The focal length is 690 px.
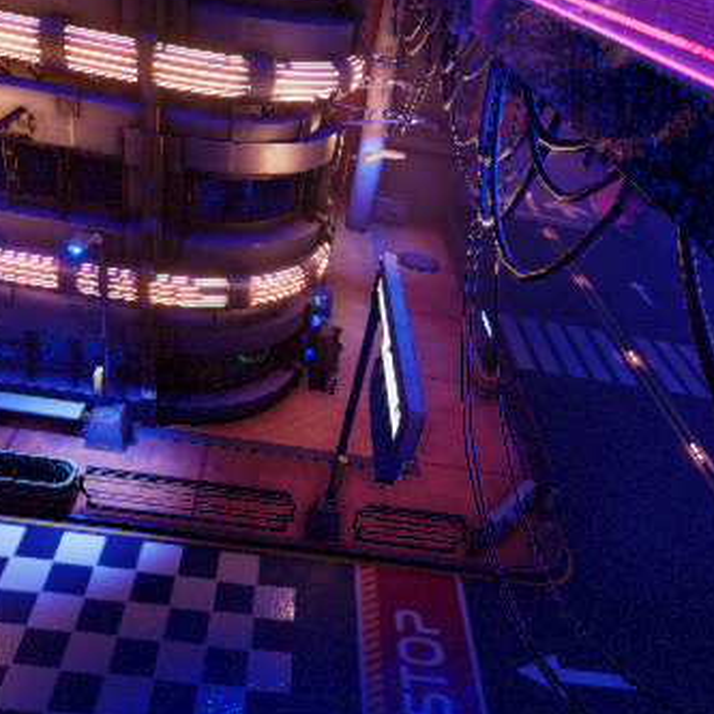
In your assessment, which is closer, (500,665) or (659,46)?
(659,46)

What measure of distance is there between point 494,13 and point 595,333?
21.8 m

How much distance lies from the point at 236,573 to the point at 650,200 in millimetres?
12391

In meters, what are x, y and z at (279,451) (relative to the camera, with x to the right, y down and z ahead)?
(-2.23, 2.79, 19.28)

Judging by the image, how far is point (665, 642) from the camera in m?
16.2

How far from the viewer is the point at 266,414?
20.7 meters

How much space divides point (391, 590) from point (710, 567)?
9.73 metres

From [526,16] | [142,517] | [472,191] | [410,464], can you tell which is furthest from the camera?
[472,191]

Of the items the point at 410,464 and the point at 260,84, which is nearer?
the point at 260,84

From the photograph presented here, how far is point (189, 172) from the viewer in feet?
53.3

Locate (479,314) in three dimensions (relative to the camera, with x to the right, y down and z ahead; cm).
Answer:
(511, -153, 3019)

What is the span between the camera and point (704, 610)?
57.4ft

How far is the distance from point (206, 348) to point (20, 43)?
297 inches

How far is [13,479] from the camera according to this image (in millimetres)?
15236

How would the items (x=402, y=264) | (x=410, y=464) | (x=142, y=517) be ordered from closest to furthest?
(x=142, y=517) → (x=410, y=464) → (x=402, y=264)

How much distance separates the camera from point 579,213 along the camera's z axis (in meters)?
47.2

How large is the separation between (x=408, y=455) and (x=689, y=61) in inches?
215

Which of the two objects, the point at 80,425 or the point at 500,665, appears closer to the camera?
the point at 500,665

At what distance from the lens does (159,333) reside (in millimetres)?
17797

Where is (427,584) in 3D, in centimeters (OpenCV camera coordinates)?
(173, 566, 1628)

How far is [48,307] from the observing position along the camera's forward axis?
17.5 meters

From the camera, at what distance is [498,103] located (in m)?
12.3

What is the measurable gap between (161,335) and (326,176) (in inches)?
245
